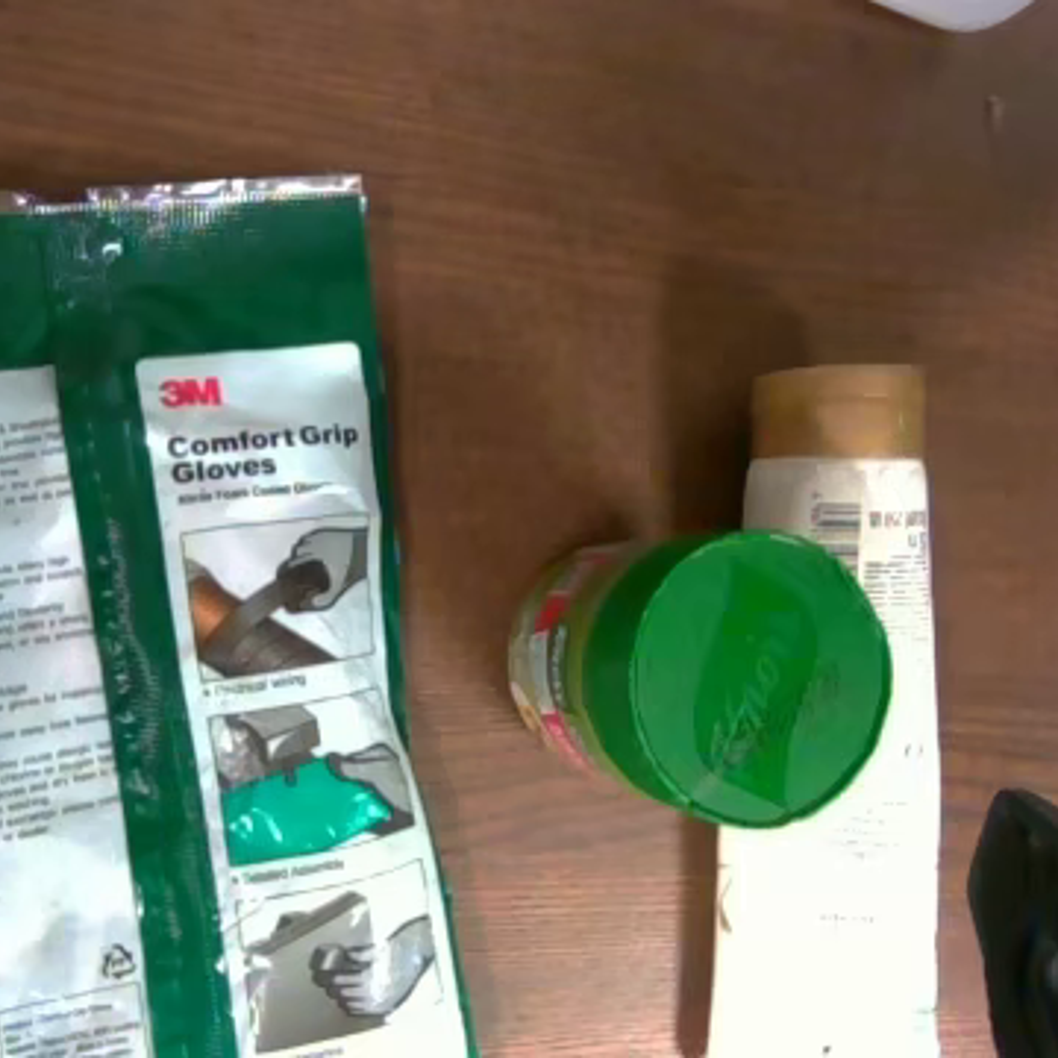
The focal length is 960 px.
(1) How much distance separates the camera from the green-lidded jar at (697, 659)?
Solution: 8.1 inches
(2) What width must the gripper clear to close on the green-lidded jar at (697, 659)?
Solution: 2.3 inches
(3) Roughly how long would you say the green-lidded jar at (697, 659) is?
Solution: 3.8 inches
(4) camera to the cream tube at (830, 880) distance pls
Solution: 10.8 inches
